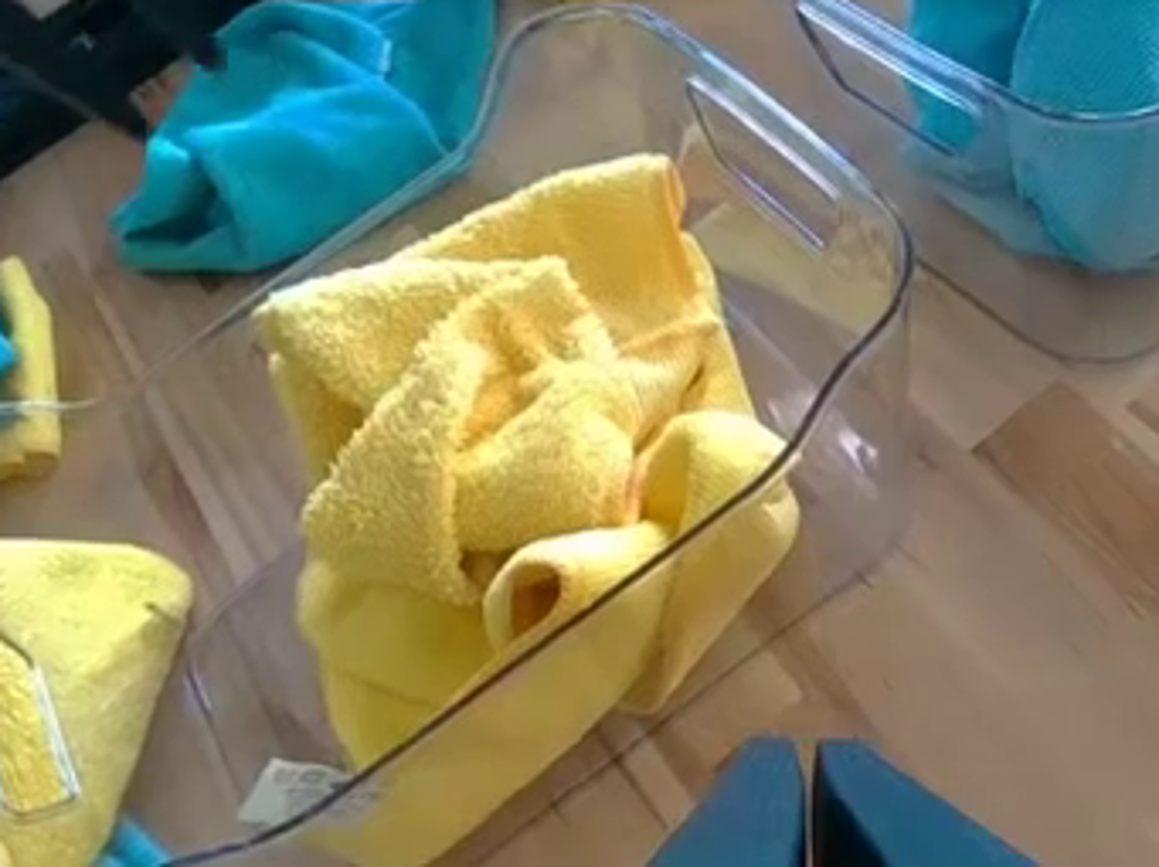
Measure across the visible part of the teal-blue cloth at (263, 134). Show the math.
Real size ≈ 14.0 cm
Endpoints: (146, 146), (475, 115)
Size in pixels = √((475 - 146)² + (146 - 115)²) = 330 px
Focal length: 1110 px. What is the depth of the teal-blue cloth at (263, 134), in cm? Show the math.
Distance from the camera = focal length × real size / size in pixels = 1110 × 14.0 / 330 = 47.1 cm
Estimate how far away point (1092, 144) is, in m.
0.266
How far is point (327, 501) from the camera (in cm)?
29.1
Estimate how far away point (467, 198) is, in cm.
46.1
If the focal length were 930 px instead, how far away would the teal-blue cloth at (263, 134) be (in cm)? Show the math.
Distance from the camera = focal length × real size / size in pixels = 930 × 14.0 / 330 = 39.5 cm
